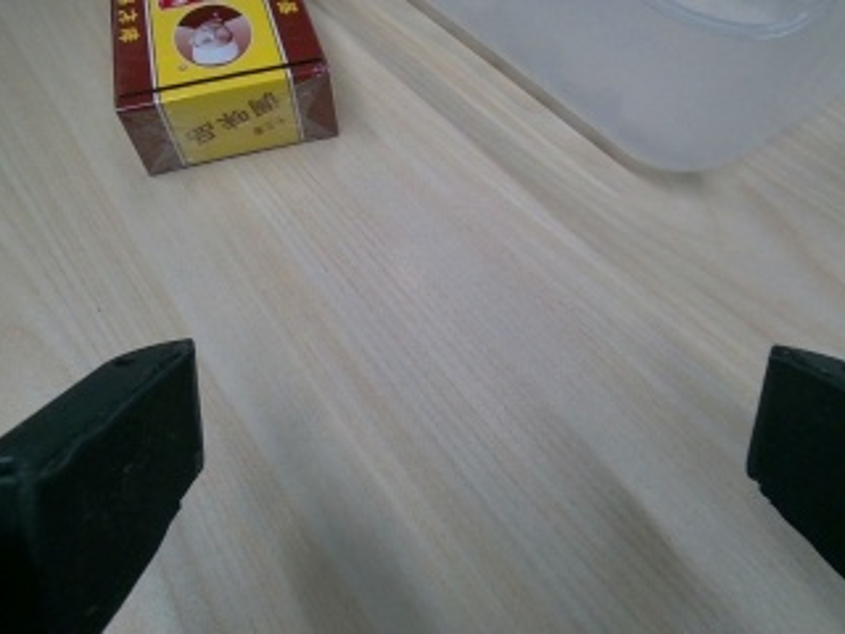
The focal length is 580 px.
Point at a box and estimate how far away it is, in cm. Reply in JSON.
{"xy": [220, 64], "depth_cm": 16.1}
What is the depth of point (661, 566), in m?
0.11
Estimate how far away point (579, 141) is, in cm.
17.8
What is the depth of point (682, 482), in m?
0.12
